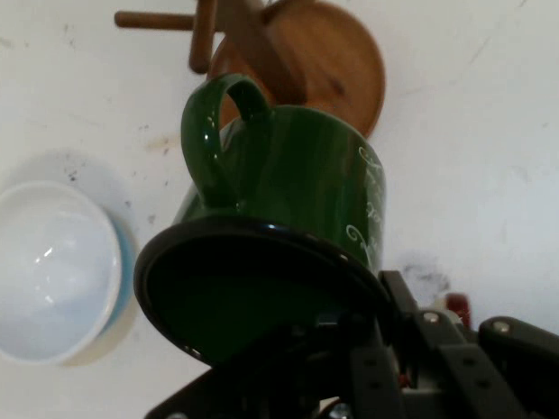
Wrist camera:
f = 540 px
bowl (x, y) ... [50, 272]
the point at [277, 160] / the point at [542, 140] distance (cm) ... 30.2
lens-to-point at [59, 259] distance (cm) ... 48.3
